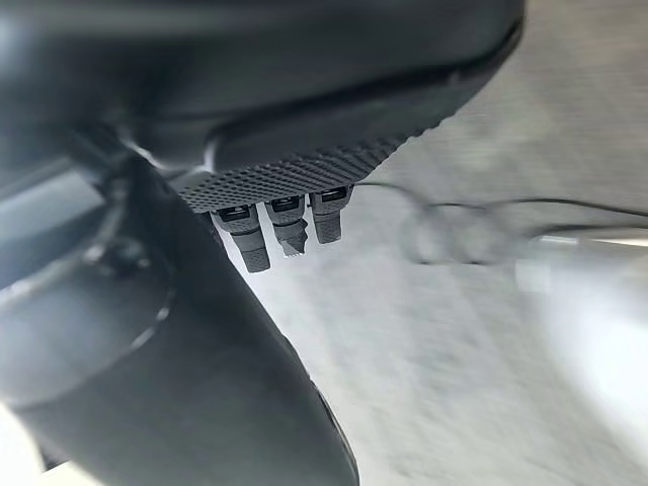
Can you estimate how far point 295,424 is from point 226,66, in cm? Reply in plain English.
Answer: Point 226,66 and point 295,424 are 8 cm apart.
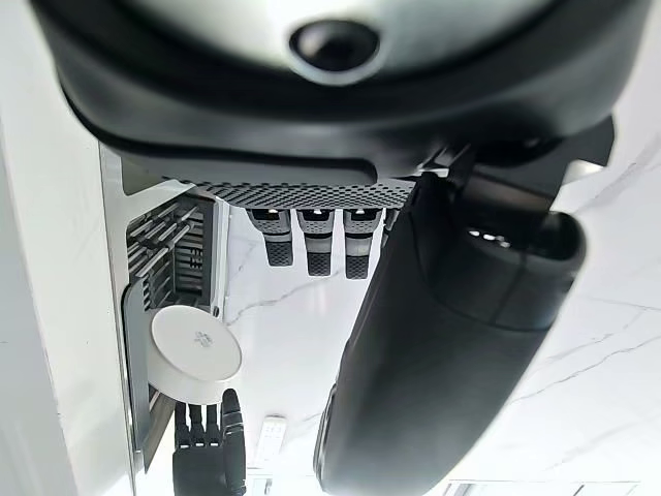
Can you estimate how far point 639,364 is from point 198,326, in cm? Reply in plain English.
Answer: Point 198,326 and point 639,364 are 98 cm apart.
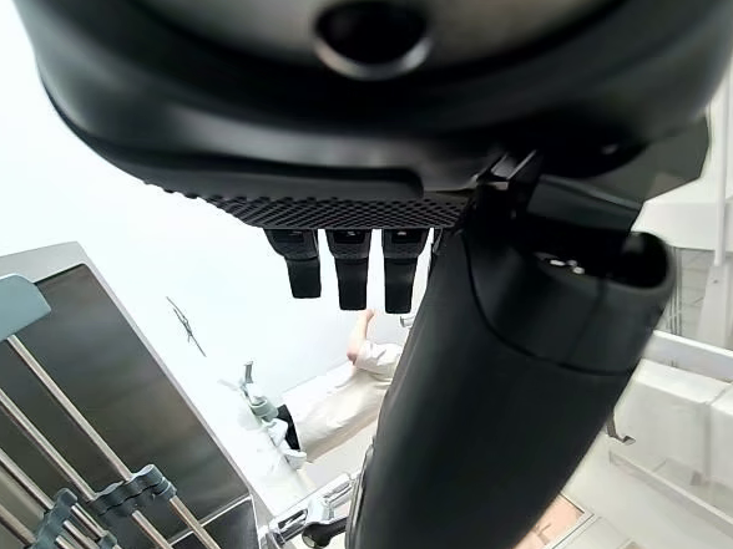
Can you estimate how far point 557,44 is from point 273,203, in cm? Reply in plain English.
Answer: Point 273,203 and point 557,44 are 6 cm apart.
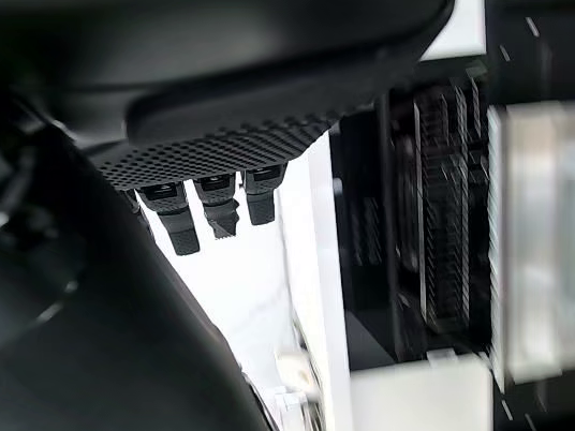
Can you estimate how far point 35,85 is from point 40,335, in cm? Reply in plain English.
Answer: Point 40,335 and point 35,85 are 3 cm apart.
